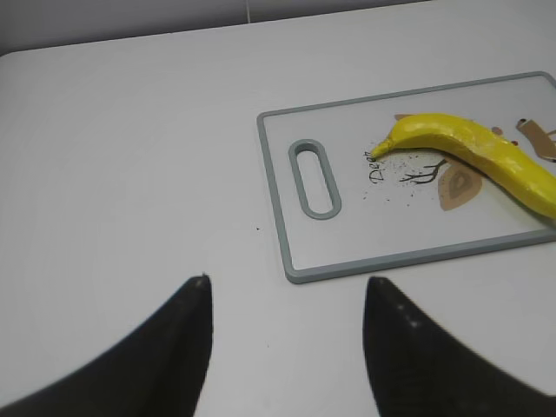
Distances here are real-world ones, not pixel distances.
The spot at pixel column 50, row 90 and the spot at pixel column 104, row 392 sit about 596mm from each other.
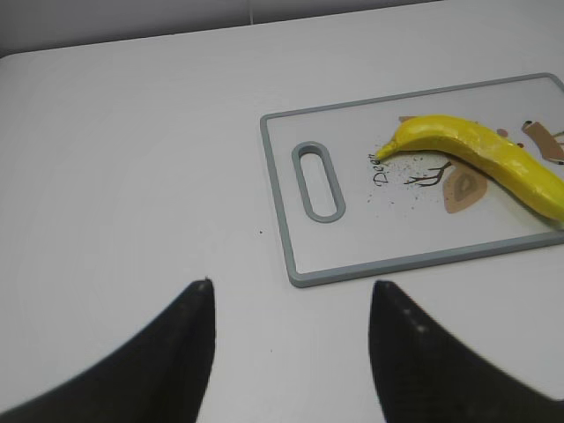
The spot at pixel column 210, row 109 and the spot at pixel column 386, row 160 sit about 224mm from each other.
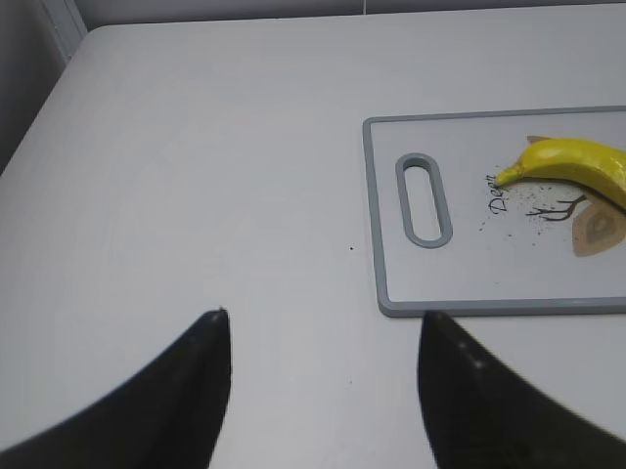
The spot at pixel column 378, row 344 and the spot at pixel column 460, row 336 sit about 264mm from each other.
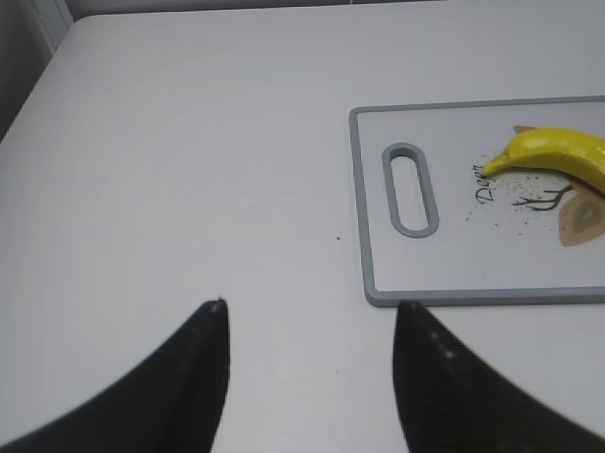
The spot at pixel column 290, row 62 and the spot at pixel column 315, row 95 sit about 70mm from each other.
